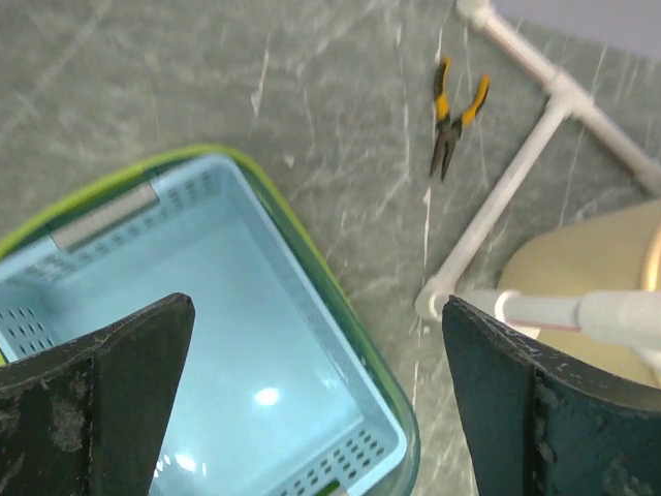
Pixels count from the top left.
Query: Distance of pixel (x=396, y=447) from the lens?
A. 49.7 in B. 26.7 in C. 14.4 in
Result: C
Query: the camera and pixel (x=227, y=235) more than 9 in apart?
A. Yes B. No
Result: A
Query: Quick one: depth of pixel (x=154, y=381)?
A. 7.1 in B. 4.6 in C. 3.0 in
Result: B
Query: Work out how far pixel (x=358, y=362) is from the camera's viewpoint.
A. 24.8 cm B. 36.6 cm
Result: B
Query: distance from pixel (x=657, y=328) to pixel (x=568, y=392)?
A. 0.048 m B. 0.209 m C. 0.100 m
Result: B
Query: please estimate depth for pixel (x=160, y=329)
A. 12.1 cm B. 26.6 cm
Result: A
